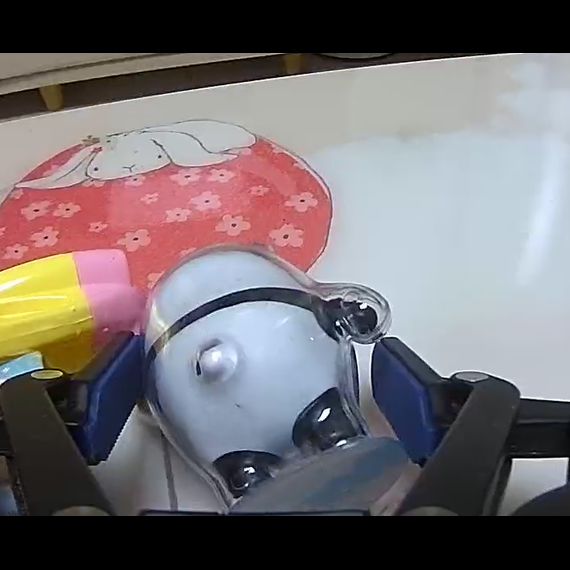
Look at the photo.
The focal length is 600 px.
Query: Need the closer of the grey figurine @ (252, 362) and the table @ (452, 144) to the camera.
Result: the grey figurine
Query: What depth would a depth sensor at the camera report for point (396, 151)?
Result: around 26.0 cm
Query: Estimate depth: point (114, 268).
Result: around 17.2 cm
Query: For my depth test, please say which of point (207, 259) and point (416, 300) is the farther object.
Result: point (416, 300)
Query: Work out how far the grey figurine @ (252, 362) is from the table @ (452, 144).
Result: around 18.3 cm
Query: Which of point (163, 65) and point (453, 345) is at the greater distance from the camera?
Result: point (163, 65)
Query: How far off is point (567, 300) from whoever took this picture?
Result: around 19.4 cm
